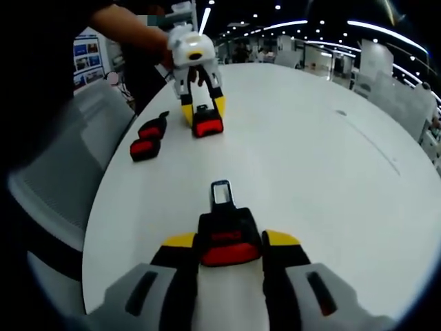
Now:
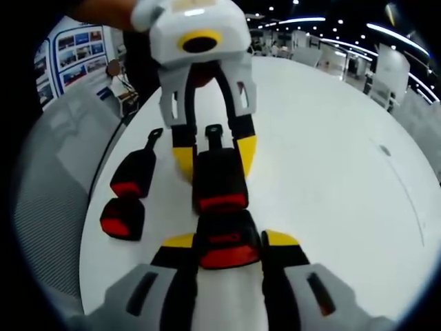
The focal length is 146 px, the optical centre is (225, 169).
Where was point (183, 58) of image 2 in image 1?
[188, 62]
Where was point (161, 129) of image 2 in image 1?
[168, 111]
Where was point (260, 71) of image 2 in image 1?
[241, 74]
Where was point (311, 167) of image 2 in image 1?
[267, 117]
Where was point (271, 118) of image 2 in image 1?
[243, 99]
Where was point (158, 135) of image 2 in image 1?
[166, 114]
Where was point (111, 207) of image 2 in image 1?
[140, 138]
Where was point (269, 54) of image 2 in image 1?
[255, 60]
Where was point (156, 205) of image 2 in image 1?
[169, 140]
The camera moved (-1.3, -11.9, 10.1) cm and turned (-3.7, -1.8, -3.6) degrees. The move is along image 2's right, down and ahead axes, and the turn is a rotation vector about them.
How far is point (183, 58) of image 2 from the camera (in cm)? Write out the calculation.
Same point in image 1: (188, 62)
Lens distortion: too large to triangulate
Depth by eye: about 8.6 cm
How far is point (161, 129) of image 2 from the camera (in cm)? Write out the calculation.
Same point in image 1: (168, 111)
Lens distortion: too large to triangulate
Depth by eye: about 25.4 cm
